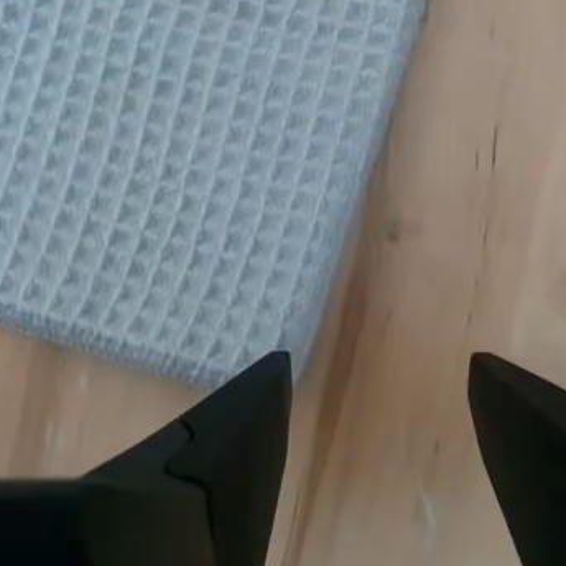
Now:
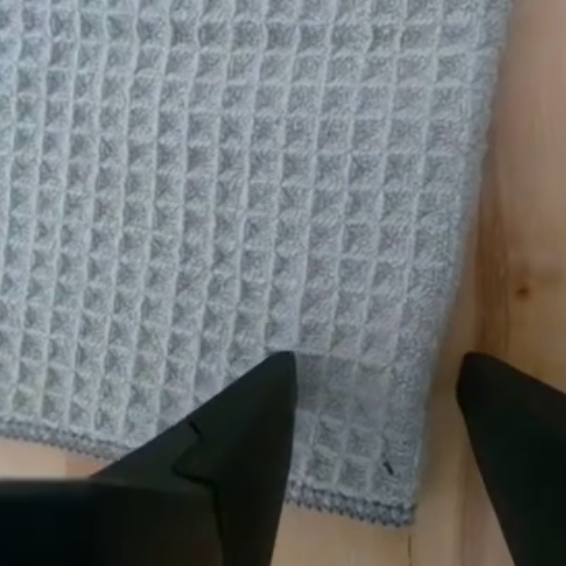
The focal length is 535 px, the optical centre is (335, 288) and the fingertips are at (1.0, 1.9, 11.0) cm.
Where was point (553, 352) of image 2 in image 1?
[409, 284]
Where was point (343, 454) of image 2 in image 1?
[242, 342]
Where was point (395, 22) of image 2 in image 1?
[336, 21]
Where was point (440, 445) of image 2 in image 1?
[320, 341]
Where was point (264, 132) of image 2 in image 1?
[223, 81]
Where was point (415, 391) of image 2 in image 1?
[315, 295]
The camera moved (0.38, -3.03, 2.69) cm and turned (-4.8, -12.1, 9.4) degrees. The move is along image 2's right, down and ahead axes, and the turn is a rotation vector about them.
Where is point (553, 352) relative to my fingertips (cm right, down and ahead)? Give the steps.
Match in image 1: (409, 284)
Lens distortion: small
Corrected for the turn = (409, 284) rotated by (4.8, 12.1, -9.4) degrees = (524, 215)
Parallax in y = 215 - 352 = -137 px
Pixels from centre = 215 - 288 = -73 px
Depth = (focal length · move down - pixels from centre · move ahead) / parallax = (535 · (-3.03) - (-73) · 2.69) / (-137) = (-1621.05 - (-196.37)) / (-137) = -1424.68 / (-137) = 10.4 cm
Right of the camera = (x - centre x) · depth / focal length = (553 - 335) · 10.4 / 535 = 4.2 cm
Down from the camera = (y - centre y) · depth / focal length = (352 - 288) · 10.4 / 535 = 1.2 cm
From the fingertips = (right, down, depth) - fingertips = (4.2, 1.2, 10.4) - (1.0, 1.9, 11.0) = (3.2, -0.7, -0.6) cm
Between the fingers? maybe
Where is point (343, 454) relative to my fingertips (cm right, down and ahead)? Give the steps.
Match in image 1: (242, 342)
Lens distortion: small
Corrected for the turn = (242, 342) rotated by (4.8, 12.1, -9.4) degrees = (362, 302)
Parallax in y = 302 - 454 = -152 px
Pixels from centre = 302 - 288 = 14 px
Depth = (focal length · move down - pixels from centre · move ahead) / parallax = (535 · (-3.03) - 14 · 2.69) / (-152) = (-1621.05 - 37.66) / (-152) = -1658.71 / (-152) = 10.9 cm
Right of the camera = (x - centre x) · depth / focal length = (343 - 335) · 10.9 / 535 = 0.2 cm
Down from the camera = (y - centre y) · depth / focal length = (454 - 288) · 10.9 / 535 = 3.4 cm
From the fingertips = (right, down, depth) - fingertips = (0.2, 3.4, 10.9) - (1.0, 1.9, 11.0) = (-0.8, 1.5, -0.1) cm
Between the fingers? maybe
